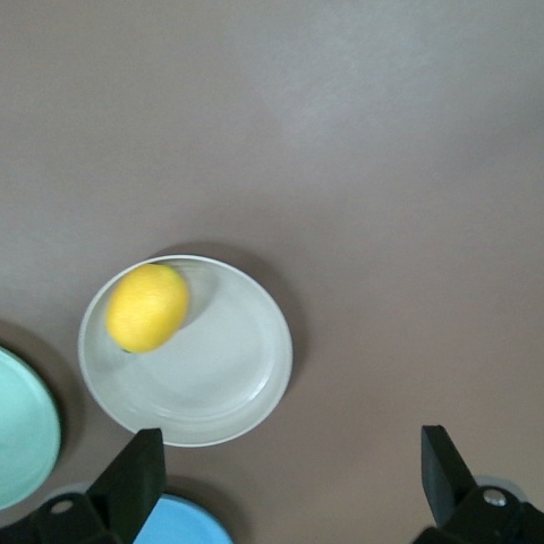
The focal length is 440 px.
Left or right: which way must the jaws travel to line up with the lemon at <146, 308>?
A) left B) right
A) left
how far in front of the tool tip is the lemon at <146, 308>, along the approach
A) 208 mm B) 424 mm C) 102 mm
A) 208 mm
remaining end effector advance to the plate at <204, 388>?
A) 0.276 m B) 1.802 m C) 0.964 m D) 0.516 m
A) 0.276 m
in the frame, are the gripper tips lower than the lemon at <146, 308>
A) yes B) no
A) yes
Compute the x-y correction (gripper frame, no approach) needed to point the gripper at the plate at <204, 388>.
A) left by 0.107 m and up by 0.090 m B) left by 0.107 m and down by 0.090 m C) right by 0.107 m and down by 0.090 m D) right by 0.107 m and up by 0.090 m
B) left by 0.107 m and down by 0.090 m
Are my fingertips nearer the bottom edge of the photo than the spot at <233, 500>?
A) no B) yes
A) no
